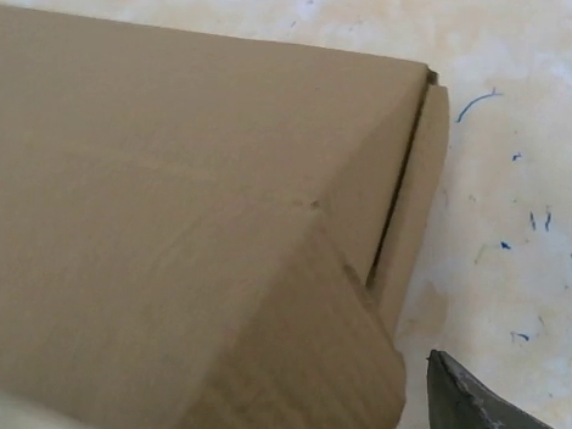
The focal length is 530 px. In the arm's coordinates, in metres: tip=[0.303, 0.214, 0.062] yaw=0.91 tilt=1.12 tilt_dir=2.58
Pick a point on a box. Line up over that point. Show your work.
Box: pixel (139, 191)
Going straight down, the gripper lands at: (350, 362)
Error right in the picture ≈ -0.025 m
Error up in the picture ≈ 0.024 m
Picture right, in the arm's axes = (cos(yaw), sin(yaw)) = (cos(0.91), sin(0.91)) = (0.614, 0.790)
Picture up, in the arm's axes = (-sin(yaw), cos(yaw)) = (-0.790, 0.614)
Move = error right · picture right + error up · picture up = -0.025 · (0.614, 0.790) + 0.024 · (-0.790, 0.614) = (-0.034, -0.005) m
Target = tip + move = (0.303, 0.214) + (-0.034, -0.005) = (0.269, 0.209) m
Length of the move = √((-0.034)² + (-0.005)²) = 0.034 m
Lined up already (within 0.02 m)? 0.034 ≥ 0.02, so no
